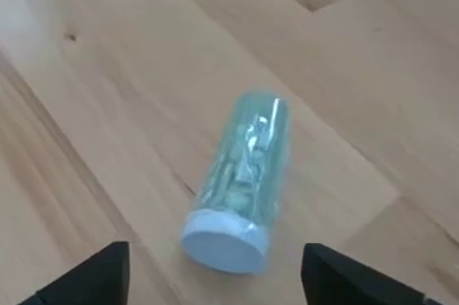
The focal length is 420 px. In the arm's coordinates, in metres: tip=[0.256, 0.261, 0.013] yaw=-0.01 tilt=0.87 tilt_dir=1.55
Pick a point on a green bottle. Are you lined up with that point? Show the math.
Green bottle: pixel (240, 176)
Going straight down, the gripper lands at: (213, 288)
Gap right in the image ≈ 0.007 m
Gap up in the image ≈ 0.030 m
Image right, in the arm's axes = (cos(yaw), sin(yaw)) = (cos(-0.01), sin(-0.01)) = (1.000, -0.010)
Image up, in the arm's axes = (-sin(yaw), cos(yaw)) = (0.010, 1.000)
Move = gap right × image right + gap up × image up = 0.007 × (1.000, -0.010) + 0.030 × (0.010, 1.000) = (0.007, 0.030) m
Target = tip + move = (0.256, 0.261) + (0.007, 0.030) = (0.263, 0.291) m
Distance to move = √(0.007² + 0.030²) = 0.031 m
Lined up (within 0.02 m)? 0.031 ≥ 0.02, so no
